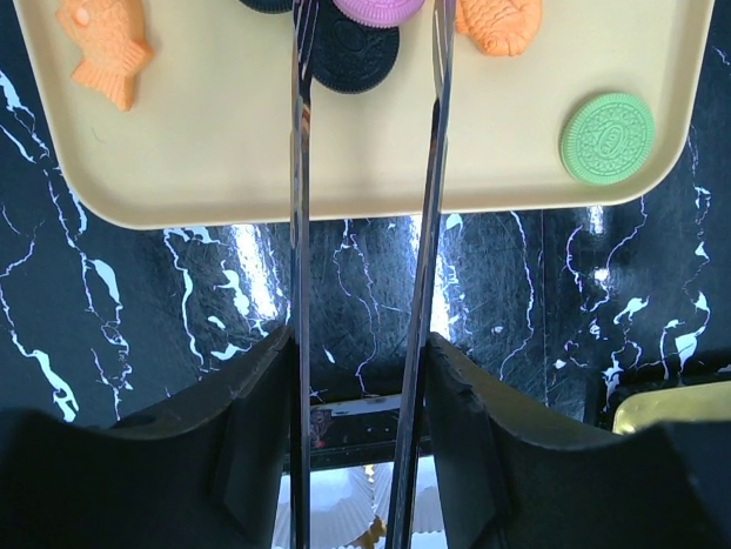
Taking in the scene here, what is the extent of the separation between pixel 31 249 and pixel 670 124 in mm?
342

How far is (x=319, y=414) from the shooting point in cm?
28.0

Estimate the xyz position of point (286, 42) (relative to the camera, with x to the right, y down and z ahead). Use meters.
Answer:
(-0.037, -0.109, 0.214)

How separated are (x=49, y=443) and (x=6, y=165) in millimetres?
260

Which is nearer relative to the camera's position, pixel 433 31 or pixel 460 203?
pixel 433 31

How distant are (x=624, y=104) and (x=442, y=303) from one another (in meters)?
0.137

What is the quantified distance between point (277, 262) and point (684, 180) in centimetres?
22.7

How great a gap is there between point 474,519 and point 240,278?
0.664 ft

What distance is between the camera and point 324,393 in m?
0.287

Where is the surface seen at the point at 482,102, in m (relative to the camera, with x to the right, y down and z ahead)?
(0.058, -0.085, 0.227)

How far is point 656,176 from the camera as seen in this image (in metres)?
0.232

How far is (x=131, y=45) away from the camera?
200 millimetres

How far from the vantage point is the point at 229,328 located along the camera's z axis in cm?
26.9

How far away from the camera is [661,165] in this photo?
0.232 m

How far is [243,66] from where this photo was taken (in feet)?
0.713

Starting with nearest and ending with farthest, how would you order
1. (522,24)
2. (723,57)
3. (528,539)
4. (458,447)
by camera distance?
(528,539) < (458,447) < (522,24) < (723,57)

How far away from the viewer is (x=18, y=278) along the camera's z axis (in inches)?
9.98

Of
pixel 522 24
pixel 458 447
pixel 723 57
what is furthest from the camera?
pixel 723 57

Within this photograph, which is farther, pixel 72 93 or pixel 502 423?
pixel 72 93

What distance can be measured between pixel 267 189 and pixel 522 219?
5.46 inches

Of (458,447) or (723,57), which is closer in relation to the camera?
(458,447)

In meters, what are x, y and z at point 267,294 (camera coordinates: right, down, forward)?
(-0.056, 0.011, 0.262)

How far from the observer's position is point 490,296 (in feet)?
0.878
